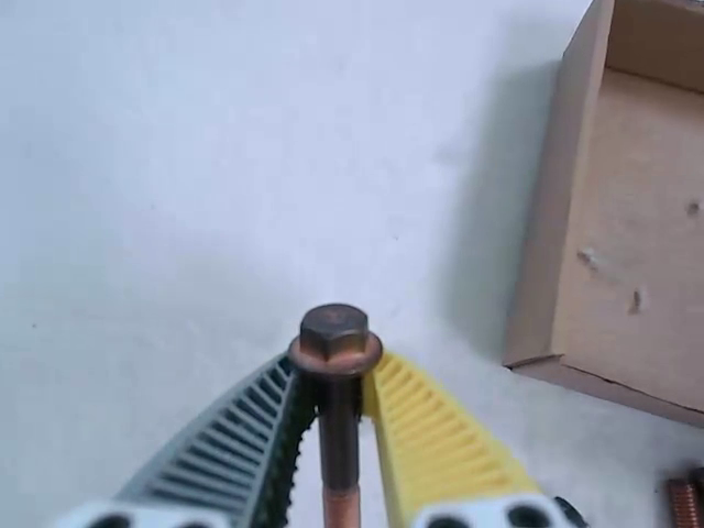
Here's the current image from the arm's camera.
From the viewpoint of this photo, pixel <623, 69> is twenty-two centimetres away.
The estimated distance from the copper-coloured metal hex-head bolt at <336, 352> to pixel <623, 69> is twenty centimetres.
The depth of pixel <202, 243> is twenty-one centimetres.
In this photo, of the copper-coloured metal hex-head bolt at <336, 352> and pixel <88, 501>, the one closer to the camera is the copper-coloured metal hex-head bolt at <336, 352>.
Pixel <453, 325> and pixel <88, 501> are fifteen centimetres apart.
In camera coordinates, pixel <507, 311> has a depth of twenty centimetres.
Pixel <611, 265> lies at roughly twenty centimetres from the camera.
